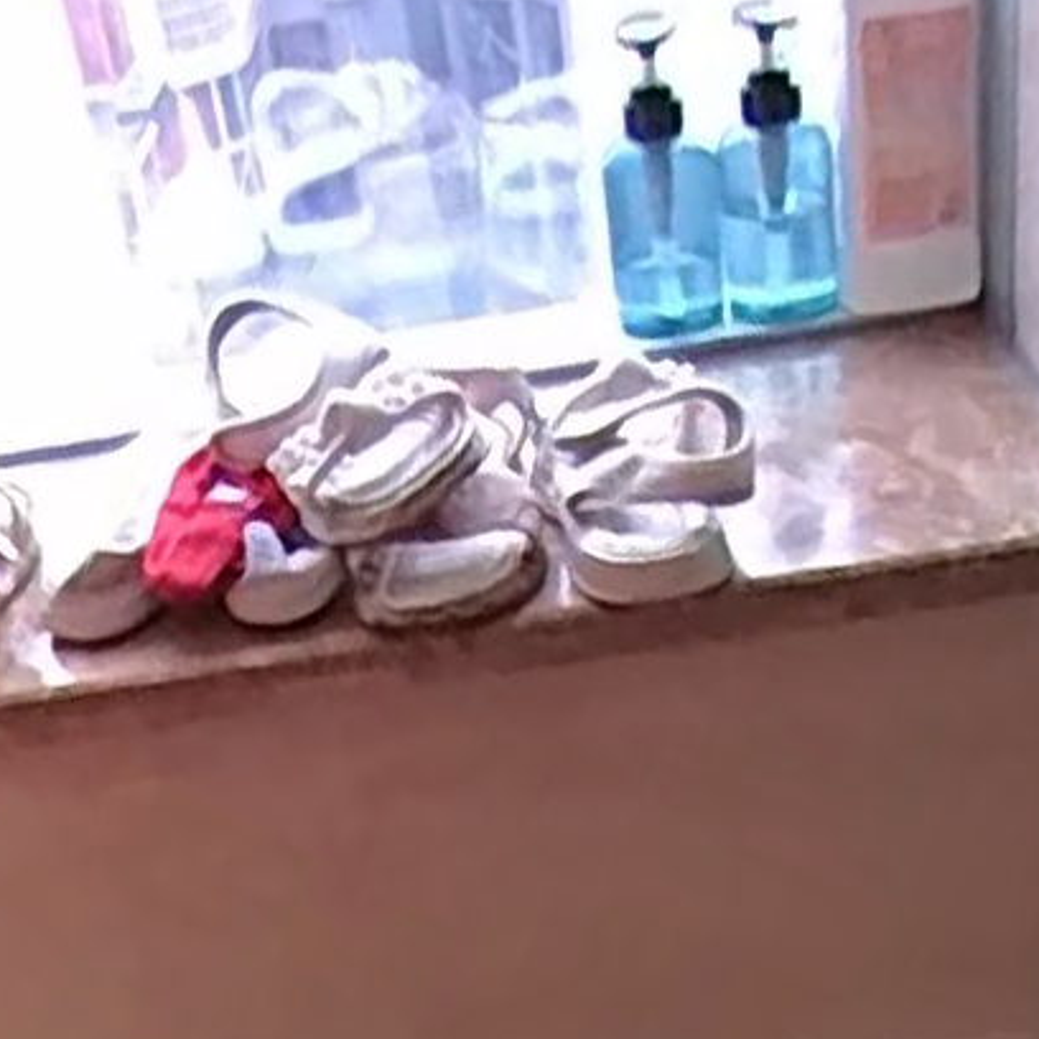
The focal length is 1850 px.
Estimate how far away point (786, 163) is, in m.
0.889
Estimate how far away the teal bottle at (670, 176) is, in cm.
91.8
